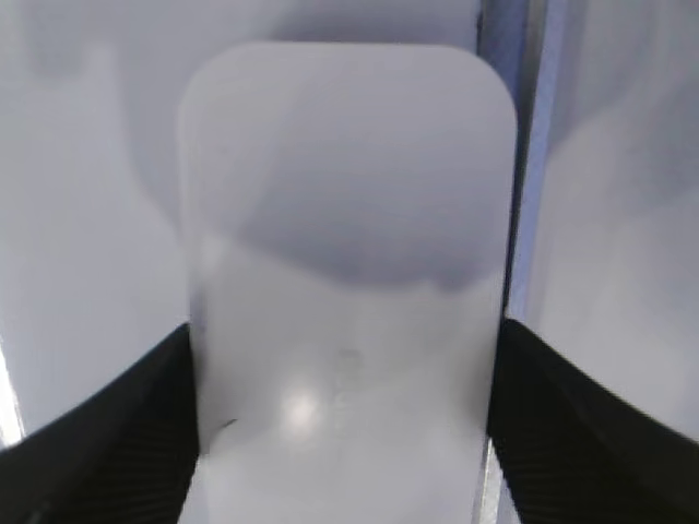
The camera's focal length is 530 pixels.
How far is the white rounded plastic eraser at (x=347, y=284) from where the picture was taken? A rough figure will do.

0.10 m

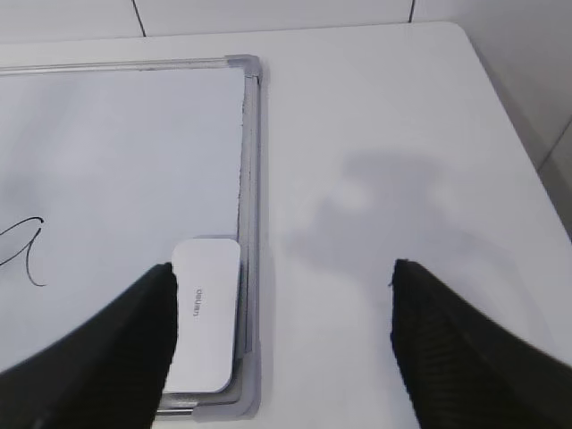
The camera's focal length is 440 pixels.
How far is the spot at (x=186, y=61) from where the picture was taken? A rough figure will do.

0.62 m

